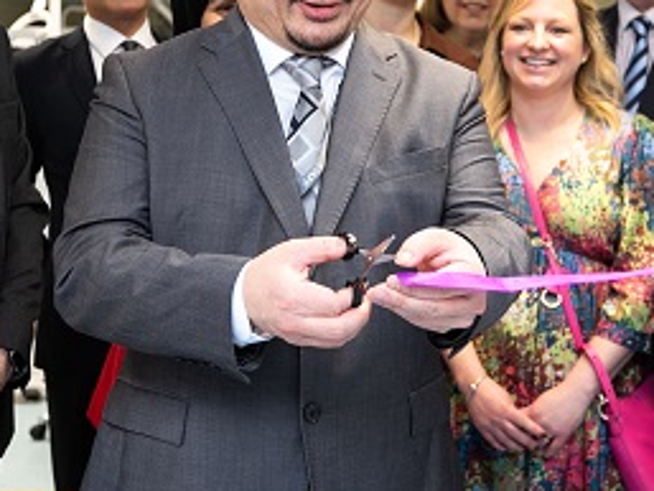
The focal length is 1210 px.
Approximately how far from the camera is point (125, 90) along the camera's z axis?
162 cm

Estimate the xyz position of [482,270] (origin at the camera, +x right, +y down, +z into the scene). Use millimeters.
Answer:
(191, 31, 1485)

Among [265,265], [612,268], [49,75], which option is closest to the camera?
[265,265]

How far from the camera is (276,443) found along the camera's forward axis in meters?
1.57

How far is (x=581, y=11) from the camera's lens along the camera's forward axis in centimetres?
253

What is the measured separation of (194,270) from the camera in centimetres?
144

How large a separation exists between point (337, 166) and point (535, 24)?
42.7 inches

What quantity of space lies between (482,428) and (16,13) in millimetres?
19753

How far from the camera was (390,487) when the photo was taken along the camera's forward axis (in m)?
1.62

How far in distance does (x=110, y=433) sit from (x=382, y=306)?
402mm

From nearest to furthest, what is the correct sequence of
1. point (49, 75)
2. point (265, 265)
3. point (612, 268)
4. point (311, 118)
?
point (265, 265)
point (311, 118)
point (612, 268)
point (49, 75)

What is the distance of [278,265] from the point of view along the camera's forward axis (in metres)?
1.36

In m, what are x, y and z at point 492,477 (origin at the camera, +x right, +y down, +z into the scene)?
(0.33, 0.45, 2.40)

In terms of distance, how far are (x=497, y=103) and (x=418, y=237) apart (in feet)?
3.89

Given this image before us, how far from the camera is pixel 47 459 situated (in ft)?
17.1

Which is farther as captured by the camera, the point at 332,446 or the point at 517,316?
the point at 517,316

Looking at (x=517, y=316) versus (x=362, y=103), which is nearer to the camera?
(x=362, y=103)

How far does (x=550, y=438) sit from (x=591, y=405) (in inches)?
4.5

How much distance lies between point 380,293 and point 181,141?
36 centimetres

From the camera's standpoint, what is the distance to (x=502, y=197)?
1710mm

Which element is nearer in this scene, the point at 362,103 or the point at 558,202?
the point at 362,103

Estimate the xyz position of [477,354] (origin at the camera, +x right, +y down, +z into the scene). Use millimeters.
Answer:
(297, 215, 2393)

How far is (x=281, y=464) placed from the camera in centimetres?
157
